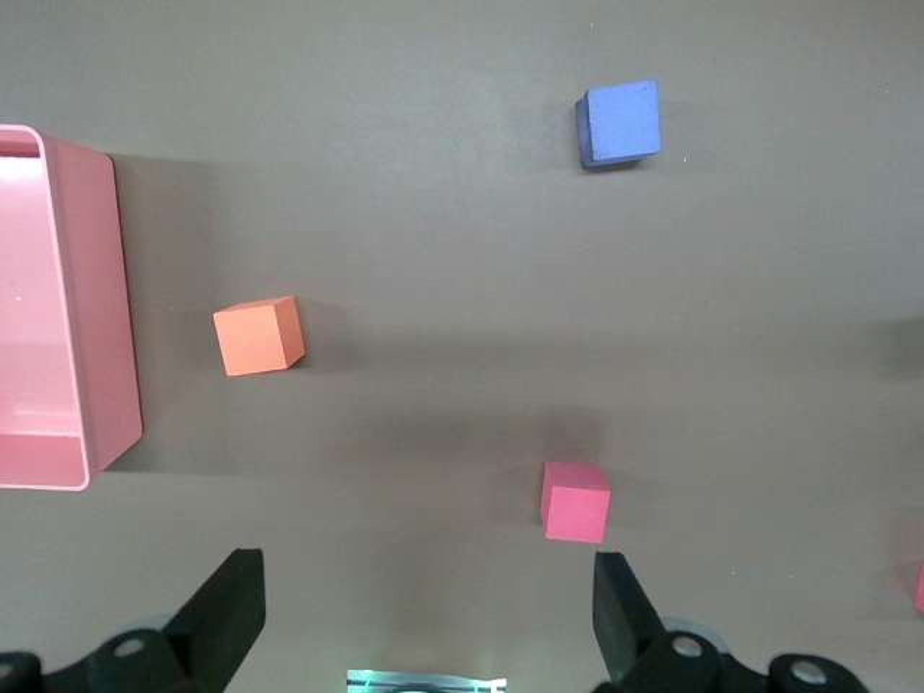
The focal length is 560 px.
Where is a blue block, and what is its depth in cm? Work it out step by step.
Pixel: (617, 116)
Endpoints: (614, 86), (623, 162)
Apparent size = √((623 - 614)² + (162 - 86)²) = 77 px
Real size ≈ 6.2 cm
Distance from the camera = focal length × real size / apparent size = 560 × 6.2 / 77 = 45.1 cm
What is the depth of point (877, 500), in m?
0.616
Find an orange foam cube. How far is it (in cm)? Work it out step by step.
Pixel: (262, 340)
Endpoints: (220, 344), (299, 328)
Apparent size = √((299 - 220)² + (344 - 328)²) = 81 px
Real size ≈ 7.7 cm
Distance from the camera = focal length × real size / apparent size = 560 × 7.7 / 81 = 53.2 cm
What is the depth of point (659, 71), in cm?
51.5
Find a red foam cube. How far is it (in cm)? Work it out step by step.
Pixel: (575, 490)
Endpoints: (572, 540), (578, 464)
Apparent size = √((578 - 572)² + (540 - 464)²) = 76 px
Real size ≈ 7.9 cm
Distance from the camera = focal length × real size / apparent size = 560 × 7.9 / 76 = 58.2 cm
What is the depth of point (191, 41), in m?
0.518
